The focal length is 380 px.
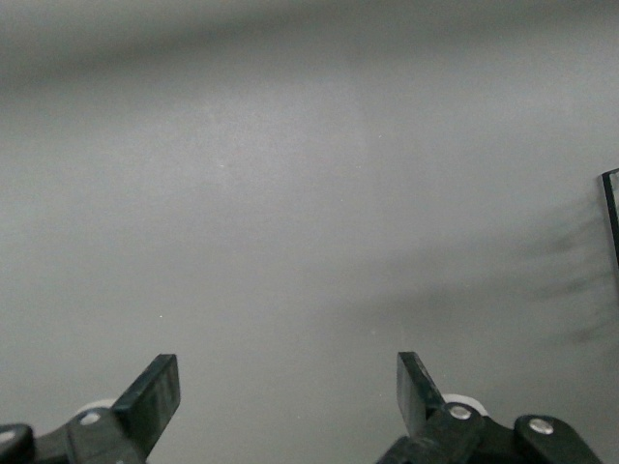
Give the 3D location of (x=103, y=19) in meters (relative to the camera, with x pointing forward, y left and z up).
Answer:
(0.525, 0.296, 0.306)

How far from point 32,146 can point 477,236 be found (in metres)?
0.670

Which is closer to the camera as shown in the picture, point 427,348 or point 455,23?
point 455,23

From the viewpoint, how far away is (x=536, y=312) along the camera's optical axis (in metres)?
0.561

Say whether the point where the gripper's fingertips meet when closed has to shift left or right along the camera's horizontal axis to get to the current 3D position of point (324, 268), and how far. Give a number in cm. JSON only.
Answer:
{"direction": "right", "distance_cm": 2.8}

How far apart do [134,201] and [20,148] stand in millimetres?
185

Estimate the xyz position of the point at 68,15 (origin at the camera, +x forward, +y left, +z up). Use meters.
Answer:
(0.525, 0.345, 0.311)

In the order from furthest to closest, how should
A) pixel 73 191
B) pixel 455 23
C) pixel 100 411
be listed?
pixel 73 191, pixel 455 23, pixel 100 411

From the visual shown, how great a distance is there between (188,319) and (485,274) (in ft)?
1.493

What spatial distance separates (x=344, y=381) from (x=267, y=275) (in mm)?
206

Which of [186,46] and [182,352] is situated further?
[182,352]

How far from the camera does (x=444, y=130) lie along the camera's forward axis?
53.1 cm

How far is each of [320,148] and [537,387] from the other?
0.494 meters

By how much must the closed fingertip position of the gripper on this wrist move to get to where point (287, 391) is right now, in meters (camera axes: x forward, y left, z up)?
(0.423, 0.029, -0.181)

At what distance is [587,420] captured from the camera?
1.895 feet

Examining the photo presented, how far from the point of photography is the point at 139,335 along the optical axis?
1.910ft

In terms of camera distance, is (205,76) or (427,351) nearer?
(205,76)

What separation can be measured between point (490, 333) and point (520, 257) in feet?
0.406

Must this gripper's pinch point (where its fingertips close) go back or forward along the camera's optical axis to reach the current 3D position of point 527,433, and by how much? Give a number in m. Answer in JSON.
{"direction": "back", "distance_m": 0.071}

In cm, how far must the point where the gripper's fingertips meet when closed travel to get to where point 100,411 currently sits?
7.8

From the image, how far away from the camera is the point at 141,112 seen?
0.539 meters

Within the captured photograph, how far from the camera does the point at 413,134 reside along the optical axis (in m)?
0.533

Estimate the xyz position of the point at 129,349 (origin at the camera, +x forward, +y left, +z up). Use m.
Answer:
(0.585, 0.288, -0.178)

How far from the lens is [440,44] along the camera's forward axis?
517 mm

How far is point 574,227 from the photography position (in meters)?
0.544

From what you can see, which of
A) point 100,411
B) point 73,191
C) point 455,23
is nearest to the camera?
point 100,411

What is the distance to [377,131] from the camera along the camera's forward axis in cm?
53.4
